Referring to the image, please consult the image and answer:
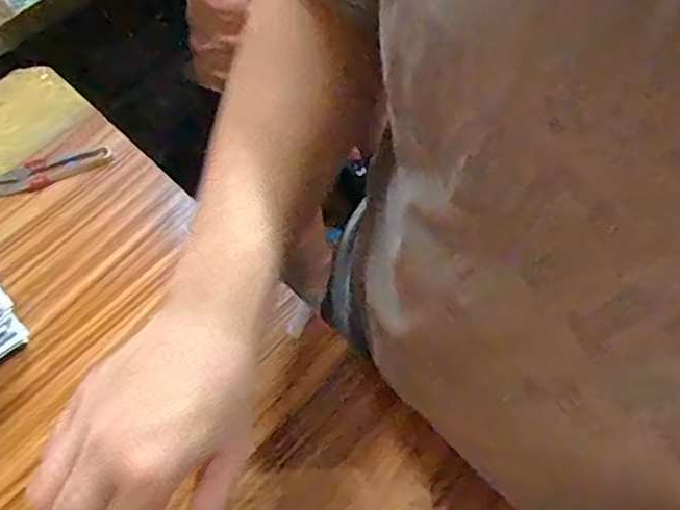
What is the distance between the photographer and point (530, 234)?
0.831 ft

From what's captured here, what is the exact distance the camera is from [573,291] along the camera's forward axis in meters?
0.246

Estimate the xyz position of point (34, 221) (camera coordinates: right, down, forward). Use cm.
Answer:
(-25.6, -2.8, 53.4)

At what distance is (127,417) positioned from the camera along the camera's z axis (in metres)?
0.308

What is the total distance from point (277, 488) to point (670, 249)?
32.5 centimetres

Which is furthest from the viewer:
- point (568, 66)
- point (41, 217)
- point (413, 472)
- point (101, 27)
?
point (101, 27)

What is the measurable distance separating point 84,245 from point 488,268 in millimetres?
373

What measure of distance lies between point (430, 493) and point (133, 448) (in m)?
0.225

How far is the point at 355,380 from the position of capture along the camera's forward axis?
476 millimetres

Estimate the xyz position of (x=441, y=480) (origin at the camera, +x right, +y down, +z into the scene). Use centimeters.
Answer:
(7.0, 15.7, 44.5)

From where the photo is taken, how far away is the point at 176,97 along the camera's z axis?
2.792ft

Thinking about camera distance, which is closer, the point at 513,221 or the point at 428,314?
the point at 513,221

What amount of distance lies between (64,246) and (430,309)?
342mm

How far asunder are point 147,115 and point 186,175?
120 millimetres

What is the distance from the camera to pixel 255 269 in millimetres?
347

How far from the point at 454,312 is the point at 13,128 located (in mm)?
452

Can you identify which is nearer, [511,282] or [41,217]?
[511,282]

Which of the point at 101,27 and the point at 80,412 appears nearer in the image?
the point at 80,412

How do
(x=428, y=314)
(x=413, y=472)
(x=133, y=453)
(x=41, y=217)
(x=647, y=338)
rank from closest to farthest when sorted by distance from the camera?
1. (x=647, y=338)
2. (x=133, y=453)
3. (x=428, y=314)
4. (x=413, y=472)
5. (x=41, y=217)

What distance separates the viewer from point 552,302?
25.6 cm

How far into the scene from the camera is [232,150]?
15.46 inches

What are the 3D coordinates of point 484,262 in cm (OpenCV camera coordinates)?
(6.3, 0.3, 27.8)

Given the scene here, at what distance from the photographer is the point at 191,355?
1.072ft
